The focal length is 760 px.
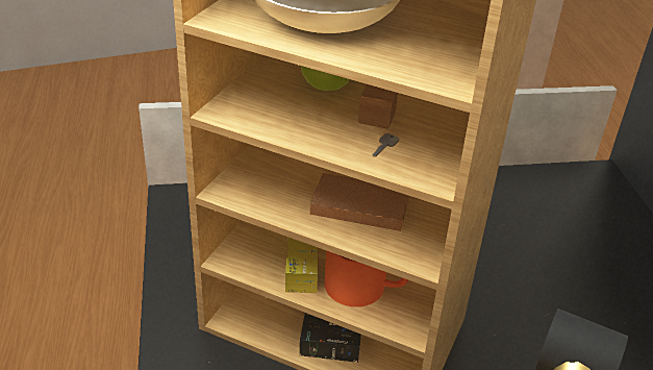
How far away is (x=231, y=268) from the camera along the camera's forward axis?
1.18 metres

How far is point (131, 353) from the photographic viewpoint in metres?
2.19

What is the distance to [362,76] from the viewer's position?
85.5 centimetres

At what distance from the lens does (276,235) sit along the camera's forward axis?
124.3cm

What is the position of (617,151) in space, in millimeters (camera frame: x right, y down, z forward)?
(652, -75, 1693)

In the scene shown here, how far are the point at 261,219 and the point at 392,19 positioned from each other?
0.33 m

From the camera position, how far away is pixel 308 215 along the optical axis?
107.5 centimetres

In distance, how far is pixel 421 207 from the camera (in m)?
1.10

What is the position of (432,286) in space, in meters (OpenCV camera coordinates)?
(0.138, 0.131, 0.987)

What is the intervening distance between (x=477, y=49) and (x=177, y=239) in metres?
0.75

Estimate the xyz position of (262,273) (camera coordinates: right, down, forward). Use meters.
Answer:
(-0.097, 0.136, 1.172)

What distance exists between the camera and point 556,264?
1434 mm

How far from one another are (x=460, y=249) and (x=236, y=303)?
46.4cm

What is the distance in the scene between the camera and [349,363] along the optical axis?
1215 mm

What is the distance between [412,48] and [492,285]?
62.1cm

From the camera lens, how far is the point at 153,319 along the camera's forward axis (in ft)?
4.21
